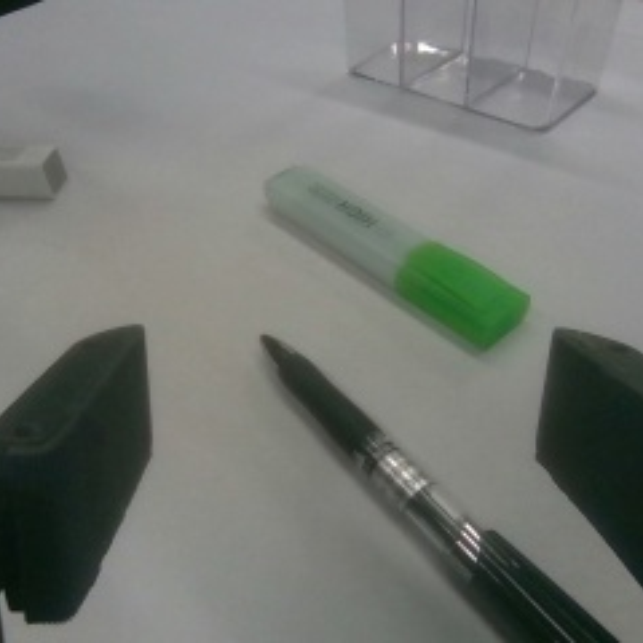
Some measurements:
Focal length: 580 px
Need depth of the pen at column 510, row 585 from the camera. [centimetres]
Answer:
13.2 cm.
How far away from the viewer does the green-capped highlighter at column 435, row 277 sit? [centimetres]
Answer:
19.8 cm.
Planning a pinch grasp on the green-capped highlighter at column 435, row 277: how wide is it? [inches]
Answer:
0.9 in.
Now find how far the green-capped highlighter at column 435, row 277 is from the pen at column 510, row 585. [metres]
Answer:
0.100 m.
